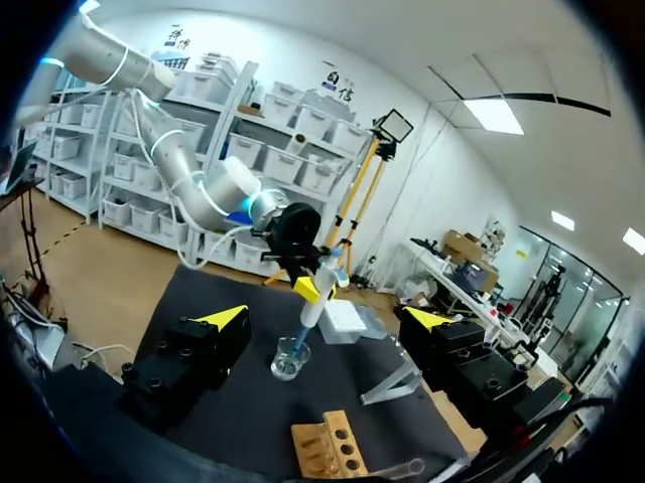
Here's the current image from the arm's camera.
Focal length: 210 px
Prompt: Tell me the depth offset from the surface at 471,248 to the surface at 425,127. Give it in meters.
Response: -0.58m.

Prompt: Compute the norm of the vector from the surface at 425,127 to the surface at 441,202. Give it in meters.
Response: 1.14m.

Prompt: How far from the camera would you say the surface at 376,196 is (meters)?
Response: 2.49m.

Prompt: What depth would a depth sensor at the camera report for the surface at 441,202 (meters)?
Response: 2.82m.

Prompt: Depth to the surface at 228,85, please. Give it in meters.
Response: 1.36m.

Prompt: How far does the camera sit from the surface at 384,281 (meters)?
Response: 2.78m.

